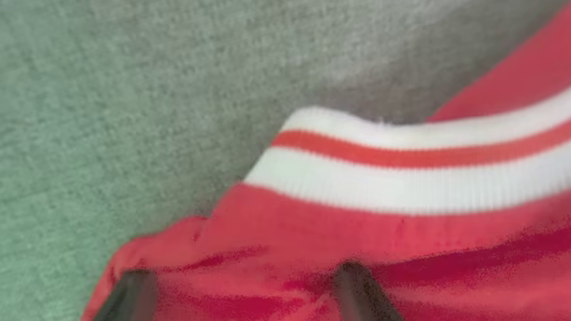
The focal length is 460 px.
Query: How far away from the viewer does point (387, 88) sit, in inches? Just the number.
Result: 4.4
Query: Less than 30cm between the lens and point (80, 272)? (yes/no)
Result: yes
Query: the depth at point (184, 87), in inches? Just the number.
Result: 3.8
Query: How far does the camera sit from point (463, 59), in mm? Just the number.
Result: 115
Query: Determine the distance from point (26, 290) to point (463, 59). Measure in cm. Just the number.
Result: 12.0
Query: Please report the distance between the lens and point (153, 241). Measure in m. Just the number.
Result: 0.103
